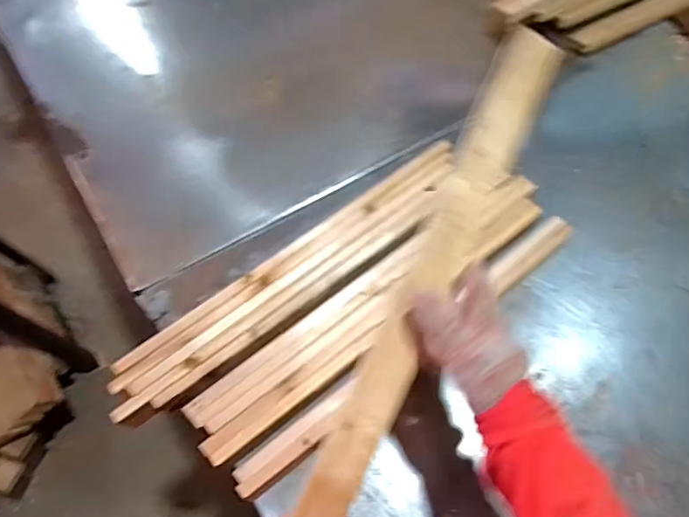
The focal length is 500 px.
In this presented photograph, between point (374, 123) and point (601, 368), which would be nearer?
point (601, 368)

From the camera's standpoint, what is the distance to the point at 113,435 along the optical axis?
1305mm

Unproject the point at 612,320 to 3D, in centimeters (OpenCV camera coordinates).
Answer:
(34.3, 8.0, 59.5)

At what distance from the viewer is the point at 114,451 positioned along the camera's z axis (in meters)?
1.289

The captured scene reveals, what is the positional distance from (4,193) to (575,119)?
5.571 feet

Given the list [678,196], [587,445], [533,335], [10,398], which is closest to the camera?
[587,445]

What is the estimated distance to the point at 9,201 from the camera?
5.660 ft

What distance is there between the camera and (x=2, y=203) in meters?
1.720

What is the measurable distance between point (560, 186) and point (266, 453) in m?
0.529

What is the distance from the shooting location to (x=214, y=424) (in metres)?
0.548

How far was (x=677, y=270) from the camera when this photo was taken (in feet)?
2.034

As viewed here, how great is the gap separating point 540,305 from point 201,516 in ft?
3.379

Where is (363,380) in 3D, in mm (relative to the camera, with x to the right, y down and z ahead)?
(18, 100, 399)

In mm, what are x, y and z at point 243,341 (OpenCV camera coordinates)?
(-112, 100, 593)

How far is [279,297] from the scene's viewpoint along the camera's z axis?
0.614 meters

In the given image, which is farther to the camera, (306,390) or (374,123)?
(374,123)

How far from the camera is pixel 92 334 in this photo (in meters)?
1.485

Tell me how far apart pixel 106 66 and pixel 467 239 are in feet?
2.390

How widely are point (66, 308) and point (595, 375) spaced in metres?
1.432

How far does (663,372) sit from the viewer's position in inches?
21.99

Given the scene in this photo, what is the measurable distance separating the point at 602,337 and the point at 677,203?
0.245 meters

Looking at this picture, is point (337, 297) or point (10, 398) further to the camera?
point (10, 398)

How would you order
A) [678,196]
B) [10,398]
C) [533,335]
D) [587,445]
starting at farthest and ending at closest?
[10,398] > [678,196] > [533,335] > [587,445]
